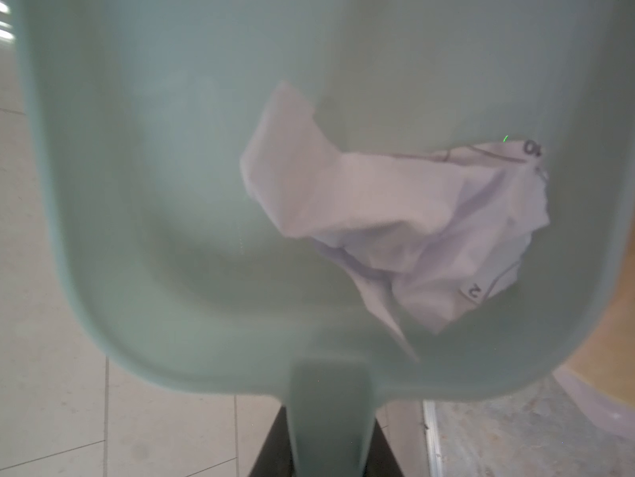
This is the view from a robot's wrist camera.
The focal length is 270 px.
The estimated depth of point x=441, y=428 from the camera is 0.397 metres.
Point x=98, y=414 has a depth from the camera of 0.273 metres.
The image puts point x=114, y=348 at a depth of 0.072 metres.
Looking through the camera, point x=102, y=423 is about 0.273 metres away.
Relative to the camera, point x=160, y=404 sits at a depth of 0.296 metres.
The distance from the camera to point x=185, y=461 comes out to 0.297 metres.
